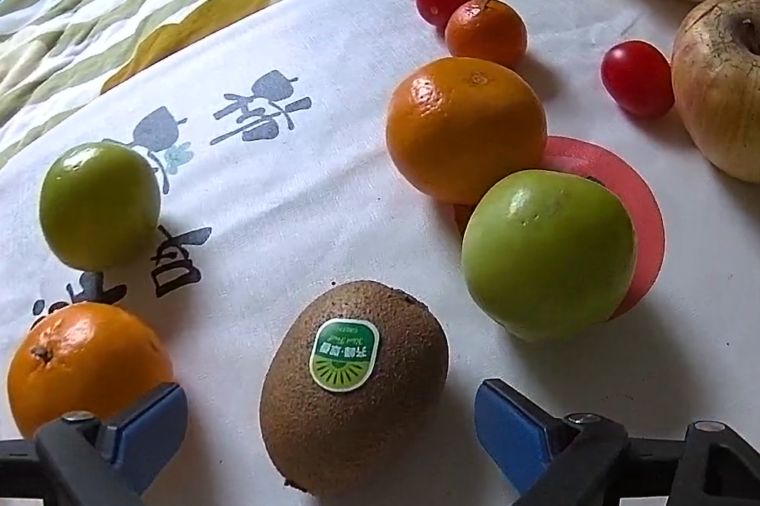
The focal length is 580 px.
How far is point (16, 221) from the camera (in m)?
0.29
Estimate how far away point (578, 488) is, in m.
0.08
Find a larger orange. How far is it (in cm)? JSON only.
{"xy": [465, 125], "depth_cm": 18.0}
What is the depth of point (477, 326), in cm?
18.6
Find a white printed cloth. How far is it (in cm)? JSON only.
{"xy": [727, 343], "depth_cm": 15.5}
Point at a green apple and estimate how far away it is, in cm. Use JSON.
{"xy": [546, 254], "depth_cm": 14.4}
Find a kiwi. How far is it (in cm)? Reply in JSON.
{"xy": [355, 383], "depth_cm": 14.8}
